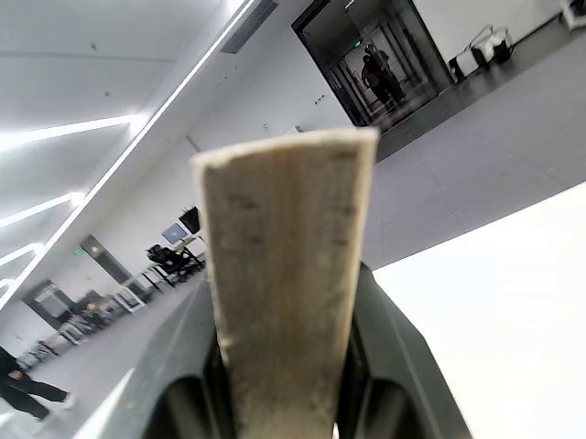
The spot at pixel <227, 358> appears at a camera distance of 6 centimetres.
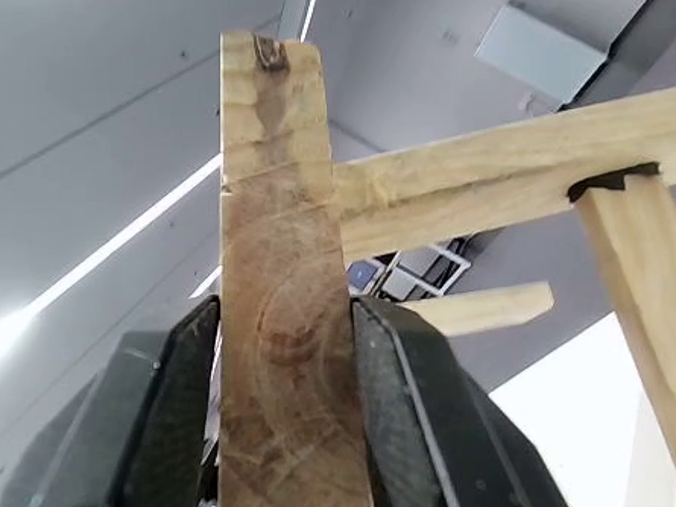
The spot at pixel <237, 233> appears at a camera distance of 11 centimetres.
